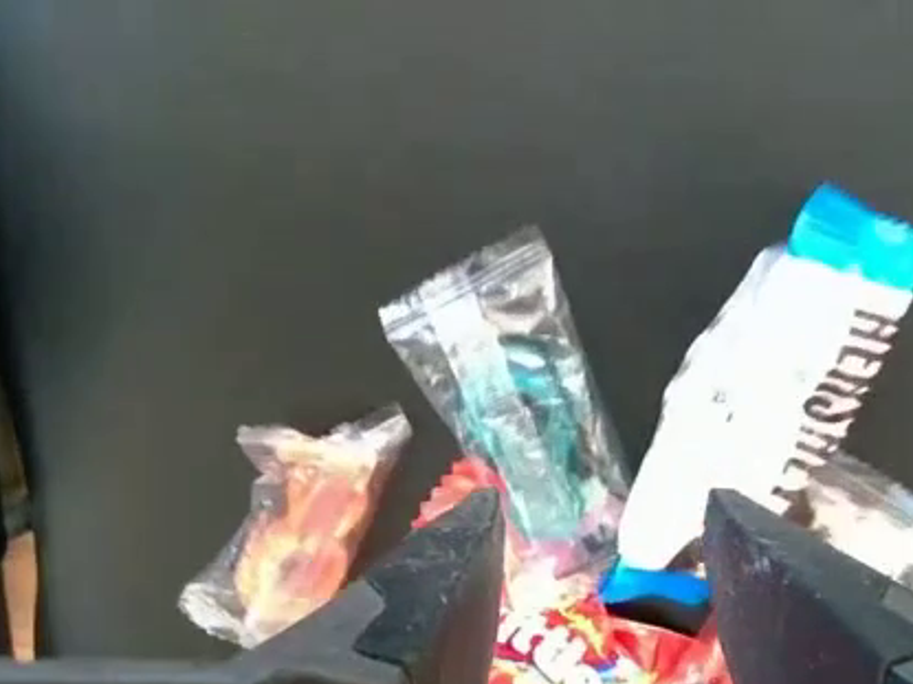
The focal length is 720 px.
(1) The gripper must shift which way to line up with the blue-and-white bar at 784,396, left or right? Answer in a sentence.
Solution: With the gripper as reference, the blue-and-white bar at 784,396 sits to the right.
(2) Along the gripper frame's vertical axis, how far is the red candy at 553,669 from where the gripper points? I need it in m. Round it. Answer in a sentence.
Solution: The vertical component of the red candy at 553,669's offset from the gripper axis, in the wrist image, is 0.06 metres down.
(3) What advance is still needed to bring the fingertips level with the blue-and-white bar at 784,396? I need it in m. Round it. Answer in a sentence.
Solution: Only counting the approach direction, the blue-and-white bar at 784,396 is forward of the fingertip plane by 0.04 metres.
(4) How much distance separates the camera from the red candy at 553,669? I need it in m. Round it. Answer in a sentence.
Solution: The estimated depth of the red candy at 553,669 from the camera is 0.17 metres.
